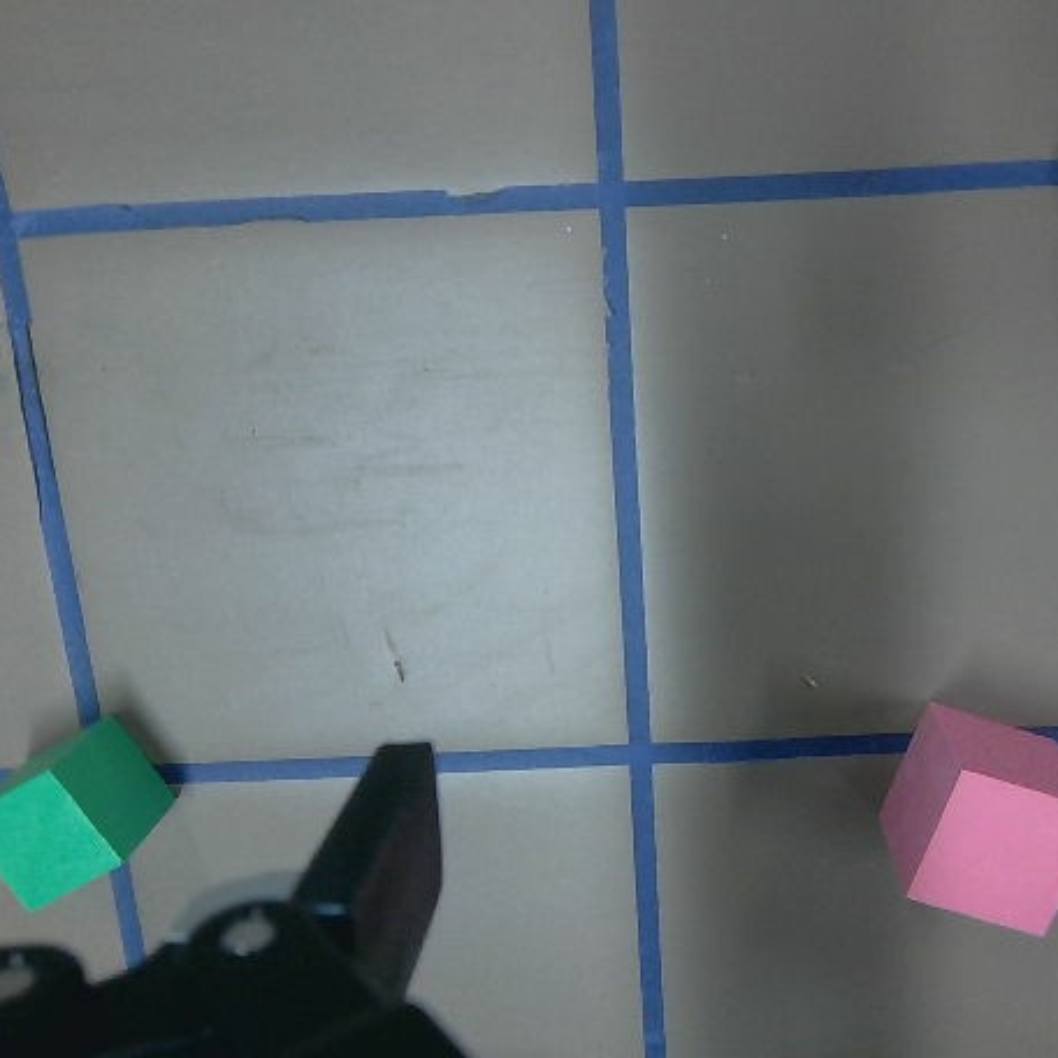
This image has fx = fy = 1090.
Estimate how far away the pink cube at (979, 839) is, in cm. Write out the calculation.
Real span ≈ 7.8 cm
Edge pixels: (957, 910), (1015, 729)
Span in pixels = √((1015 - 957)² + (910 - 729)²) = 190 px
Depth = focal length × real span / span in pixels = 1090 × 7.8 / 190 = 44.7 cm
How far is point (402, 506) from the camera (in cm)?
44.2
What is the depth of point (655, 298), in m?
0.421
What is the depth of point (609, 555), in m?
0.447
